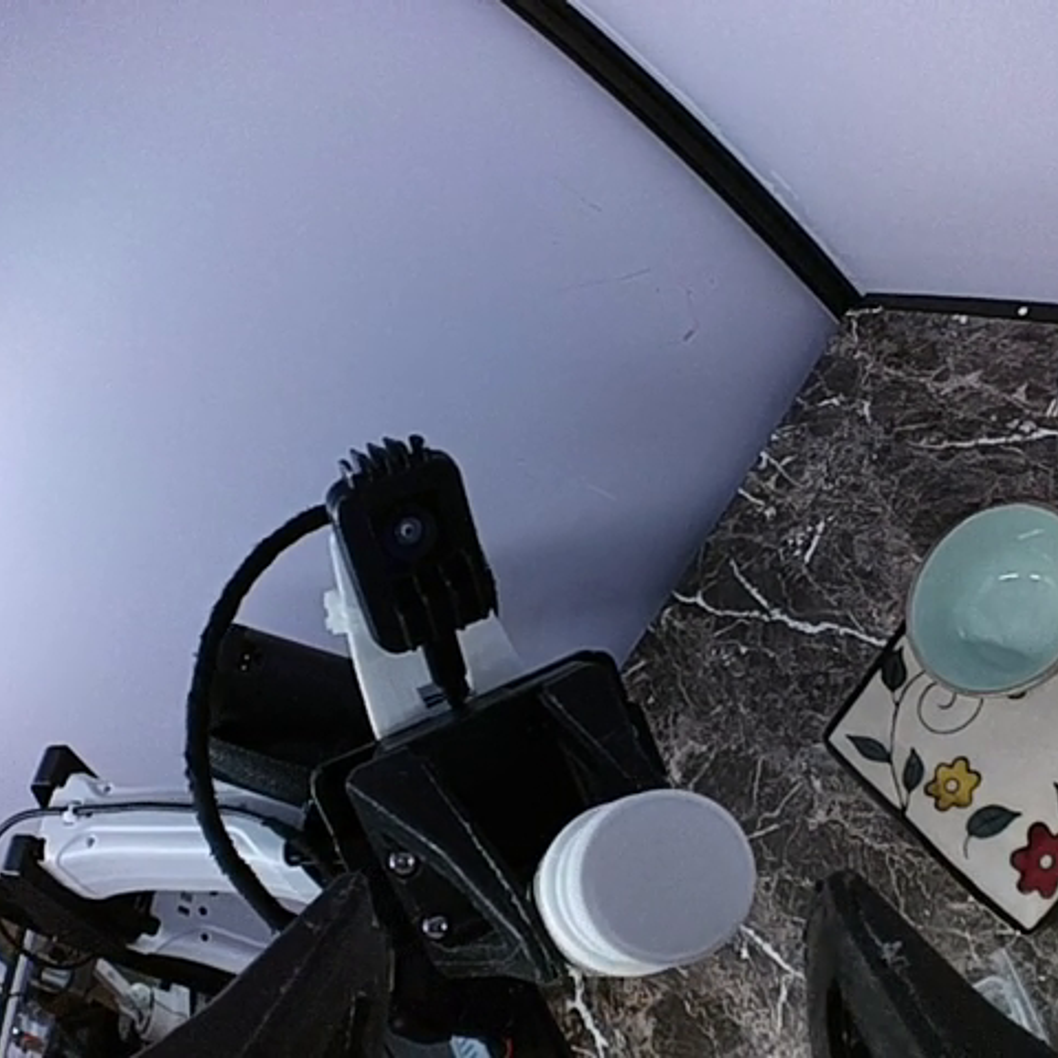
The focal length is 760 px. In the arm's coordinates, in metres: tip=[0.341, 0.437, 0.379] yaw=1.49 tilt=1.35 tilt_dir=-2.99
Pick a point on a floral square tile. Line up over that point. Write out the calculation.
Floral square tile: pixel (1003, 781)
Going straight down, the gripper lands at: (671, 933)
Error right in the image: about -0.025 m (as if seen from straight overhead; perspective puts the point's pixel right of the landing spot)
Error up in the image: about 0.141 m
Image right, in the arm's axes = (cos(yaw), sin(yaw)) = (cos(1.49), sin(1.49)) = (0.081, 0.997)
Image up, in the arm's axes = (-sin(yaw), cos(yaw)) = (-0.997, 0.081)
Move = error right * image right + error up * image up = -0.025 * (0.081, 0.997) + 0.141 * (-0.997, 0.081) = (-0.143, -0.014) m
New position = tip + move = (0.341, 0.437) + (-0.143, -0.014) = (0.198, 0.423) m
Length of the move = sqrt((-0.143)^2 + (-0.014)^2) = 0.144 m
Lined up already (within 0.02 m)? 0.144 >= 0.02, so no
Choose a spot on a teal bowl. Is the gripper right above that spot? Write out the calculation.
Teal bowl: pixel (1003, 589)
Going straight down, the gripper lands at: (671, 933)
Error right in the image: about 0.022 m
Error up in the image: about 0.241 m
Image right, in the arm's axes = (cos(yaw), sin(yaw)) = (cos(1.49), sin(1.49)) = (0.081, 0.997)
Image up, in the arm's axes = (-sin(yaw), cos(yaw)) = (-0.997, 0.081)
Move = error right * image right + error up * image up = 0.022 * (0.081, 0.997) + 0.241 * (-0.997, 0.081) = (-0.238, 0.041) m
New position = tip + move = (0.341, 0.437) + (-0.238, 0.041) = (0.103, 0.478) m
Length of the move = sqrt((-0.238)^2 + 0.041^2) = 0.242 m
Lined up (within 0.02 m)? 0.242 >= 0.02, so no
